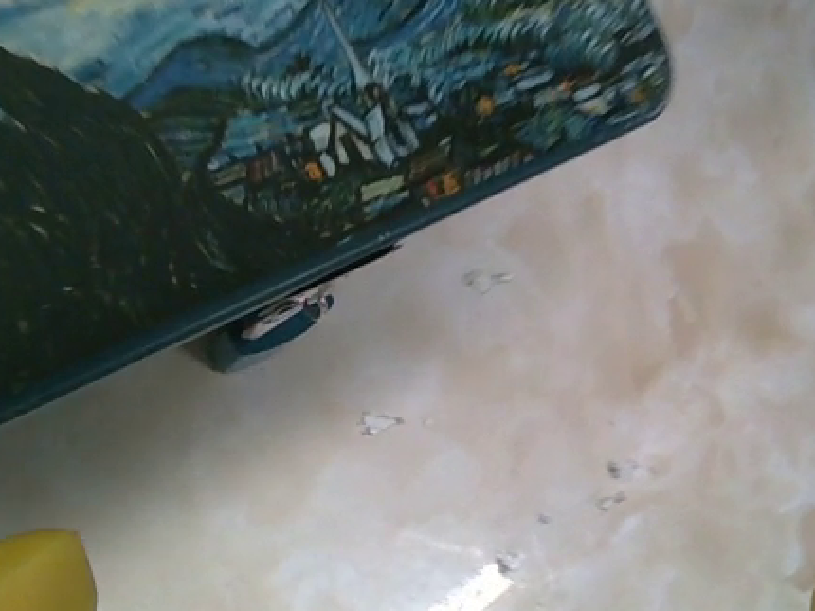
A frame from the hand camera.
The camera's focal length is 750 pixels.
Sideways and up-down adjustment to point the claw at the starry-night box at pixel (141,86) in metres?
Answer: left: 0.044 metres / up: 0.053 metres
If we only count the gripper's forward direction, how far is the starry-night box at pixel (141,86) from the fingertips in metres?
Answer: 0.037 metres
